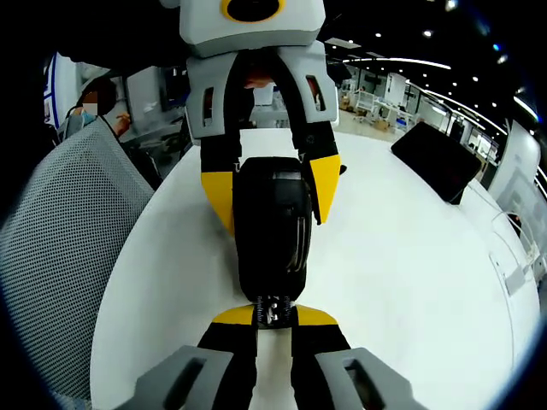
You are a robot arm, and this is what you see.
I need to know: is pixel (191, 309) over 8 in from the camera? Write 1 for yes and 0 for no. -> 0
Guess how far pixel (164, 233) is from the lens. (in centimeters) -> Roughly 17.8 cm.
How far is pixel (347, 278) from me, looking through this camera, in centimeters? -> Roughly 14.6 cm.
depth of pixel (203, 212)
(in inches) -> Roughly 8.1 in.
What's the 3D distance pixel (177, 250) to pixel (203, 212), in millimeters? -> Roughly 60 mm.
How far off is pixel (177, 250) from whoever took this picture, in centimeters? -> Roughly 16.3 cm.
